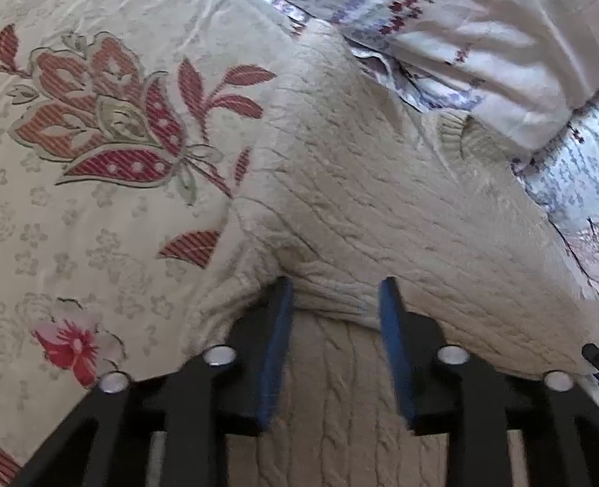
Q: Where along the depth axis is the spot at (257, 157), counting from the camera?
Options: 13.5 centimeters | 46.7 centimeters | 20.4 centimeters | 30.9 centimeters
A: 13.5 centimeters
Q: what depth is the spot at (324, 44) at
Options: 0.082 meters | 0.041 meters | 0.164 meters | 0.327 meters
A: 0.164 meters
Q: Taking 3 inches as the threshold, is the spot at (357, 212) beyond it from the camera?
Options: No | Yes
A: Yes
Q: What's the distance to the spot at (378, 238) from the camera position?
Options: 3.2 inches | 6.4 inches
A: 6.4 inches
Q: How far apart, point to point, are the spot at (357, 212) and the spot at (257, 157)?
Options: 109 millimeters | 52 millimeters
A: 52 millimeters
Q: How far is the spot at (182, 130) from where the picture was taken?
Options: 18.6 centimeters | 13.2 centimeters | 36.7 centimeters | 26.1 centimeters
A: 13.2 centimeters
